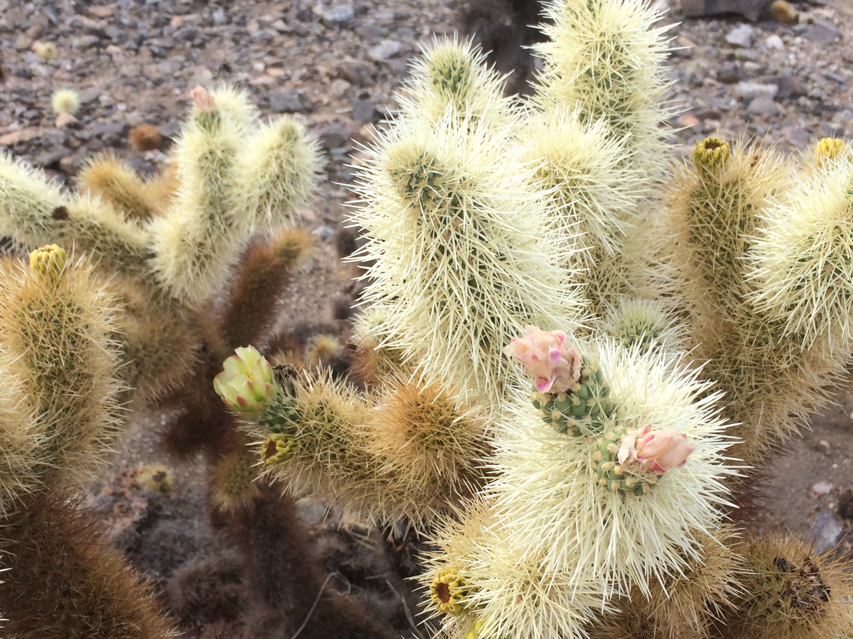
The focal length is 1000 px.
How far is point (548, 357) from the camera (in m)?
0.294
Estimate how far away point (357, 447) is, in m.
0.437
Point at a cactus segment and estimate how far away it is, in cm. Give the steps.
Pixel: (577, 404)
Opposite edges: (542, 420), (609, 389)
Apparent size = sqrt((609 - 542)^2 + (420 - 389)^2) = 74 px
True size: about 2.3 cm
Depth = focal length * true size / apparent size = 1000 * 2.3 / 74 = 31.1 cm
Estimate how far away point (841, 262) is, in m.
0.376
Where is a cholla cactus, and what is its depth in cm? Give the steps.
Pixel: (459, 250)
Opposite edges: (426, 120), (495, 401)
Apparent size = sqrt((495 - 426)^2 + (401 - 120)^2) = 289 px
True size: about 10.3 cm
Depth = focal length * true size / apparent size = 1000 * 10.3 / 289 = 35.6 cm
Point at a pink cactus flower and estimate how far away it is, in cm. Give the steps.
Pixel: (547, 359)
Opposite edges: (513, 337), (575, 383)
Apparent size = sqrt((575 - 513)^2 + (383 - 337)^2) = 77 px
True size: about 2.3 cm
Depth = focal length * true size / apparent size = 1000 * 2.3 / 77 = 29.9 cm
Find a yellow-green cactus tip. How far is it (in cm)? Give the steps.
Pixel: (245, 381)
Opposite edges: (239, 412), (251, 347)
Apparent size = sqrt((251 - 239)^2 + (412 - 347)^2) = 66 px
True size: about 2.7 cm
Depth = focal length * true size / apparent size = 1000 * 2.7 / 66 = 40.9 cm
